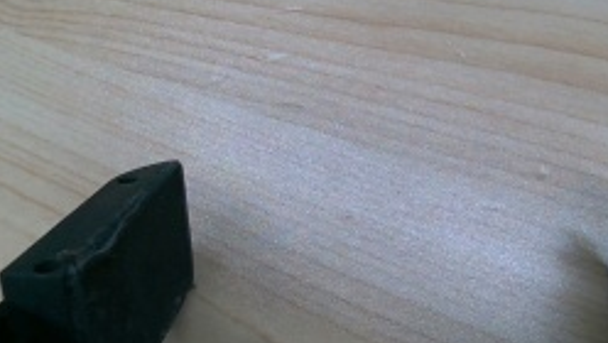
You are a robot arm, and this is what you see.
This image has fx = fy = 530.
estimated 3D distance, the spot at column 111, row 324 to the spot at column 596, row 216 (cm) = 8.9
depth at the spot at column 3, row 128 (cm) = 12.2
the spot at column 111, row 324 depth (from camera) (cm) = 6.9
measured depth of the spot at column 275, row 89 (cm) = 12.1
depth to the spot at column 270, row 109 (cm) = 11.9
